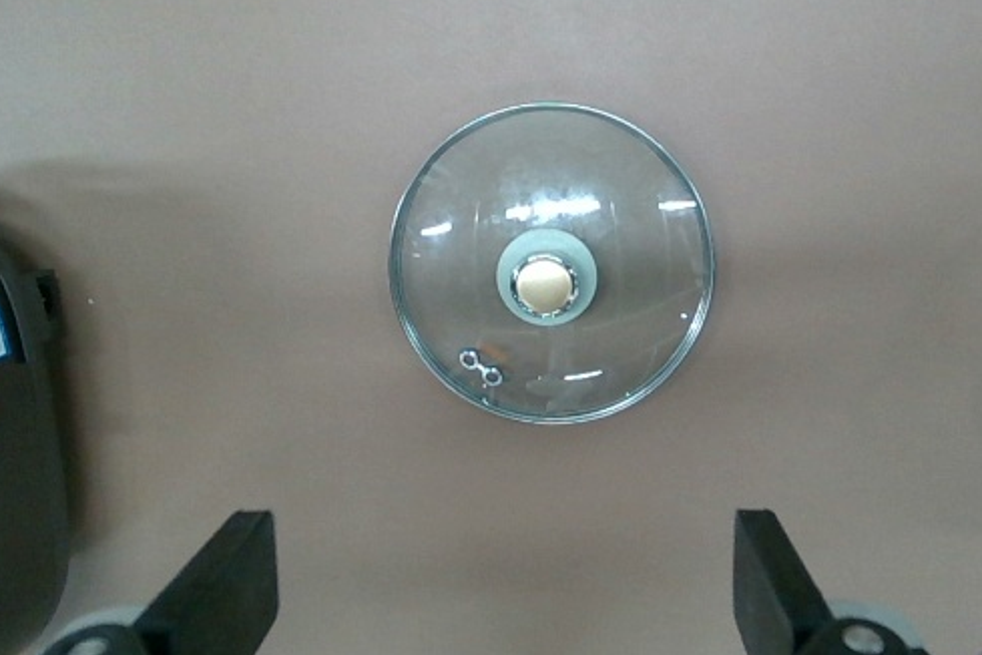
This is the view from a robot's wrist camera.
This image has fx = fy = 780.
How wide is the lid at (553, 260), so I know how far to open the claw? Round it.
~9 inches
